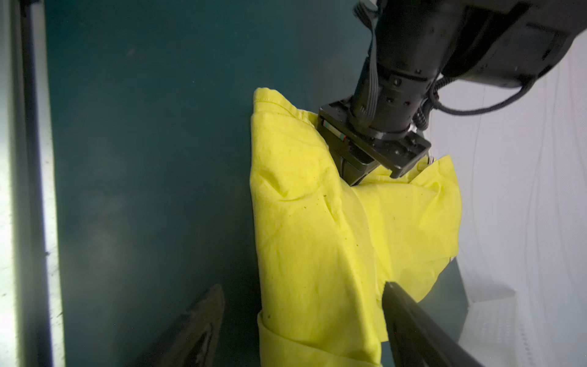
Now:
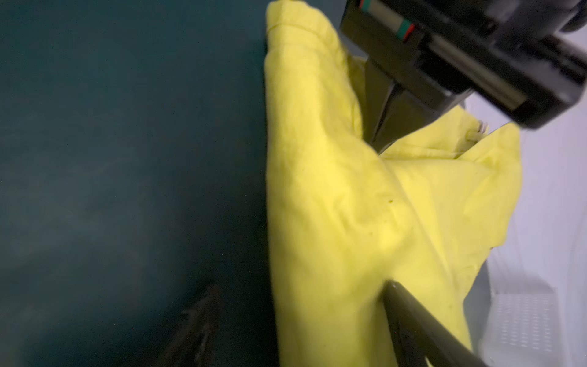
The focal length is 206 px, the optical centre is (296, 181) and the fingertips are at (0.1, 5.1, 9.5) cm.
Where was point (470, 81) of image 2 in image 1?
[372, 158]
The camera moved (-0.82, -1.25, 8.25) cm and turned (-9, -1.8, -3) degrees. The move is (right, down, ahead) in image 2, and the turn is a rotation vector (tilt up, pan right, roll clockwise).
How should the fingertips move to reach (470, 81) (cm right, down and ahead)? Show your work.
Match in image 1: (372, 158)
Lens distortion: small
Without the rotation = (372, 158) rotated by (9, 1.8, 3) degrees = (384, 128)
Shift in x = 384 - 470 = -86 px
Pixels from centre = 384 - 296 = 88 px
Depth = (focal length * move right - pixels from centre * move ahead) / shift = (206 * (-0.82) - 88 * 8.25) / (-86) = (-168.92 - 726) / (-86) = -894.92 / (-86) = 10.4 cm
Right of the camera ≈ 8.8 cm
Down from the camera ≈ -4.7 cm
From the fingertips = (right, down, depth) - fingertips = (8.8, -4.7, 10.4) - (0.1, 5.1, 9.5) = (8.7, -9.8, 0.9) cm
Is that point where the fingertips would close? no
